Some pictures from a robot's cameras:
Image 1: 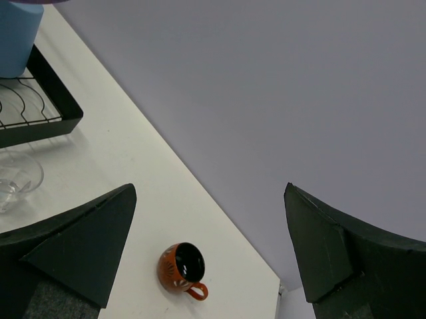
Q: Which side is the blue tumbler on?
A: Left.
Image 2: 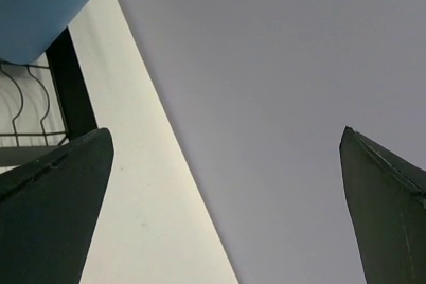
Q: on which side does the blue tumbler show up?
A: Left.
